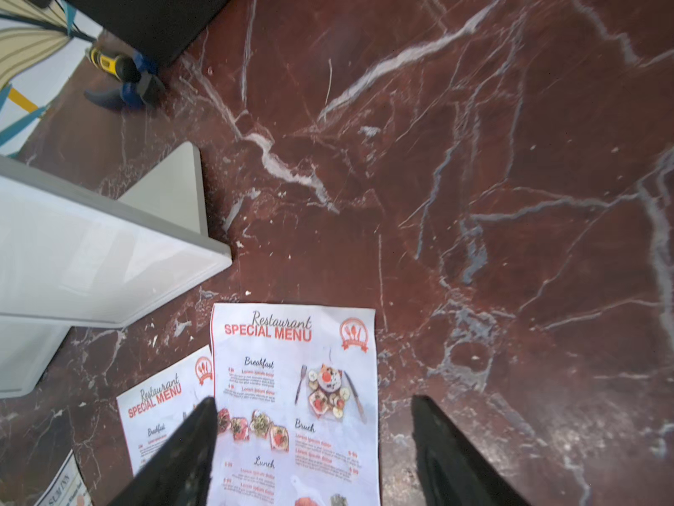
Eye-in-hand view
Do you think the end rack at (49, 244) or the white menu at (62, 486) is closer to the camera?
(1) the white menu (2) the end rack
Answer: 2
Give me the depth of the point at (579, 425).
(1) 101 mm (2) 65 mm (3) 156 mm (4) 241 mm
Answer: 3
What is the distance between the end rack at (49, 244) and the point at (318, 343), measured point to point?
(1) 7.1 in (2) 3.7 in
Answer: 1
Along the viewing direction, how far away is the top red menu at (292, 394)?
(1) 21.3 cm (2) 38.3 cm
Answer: 1
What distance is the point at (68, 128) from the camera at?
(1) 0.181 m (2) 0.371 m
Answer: 2
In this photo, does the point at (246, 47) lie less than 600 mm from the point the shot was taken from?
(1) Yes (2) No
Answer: 1
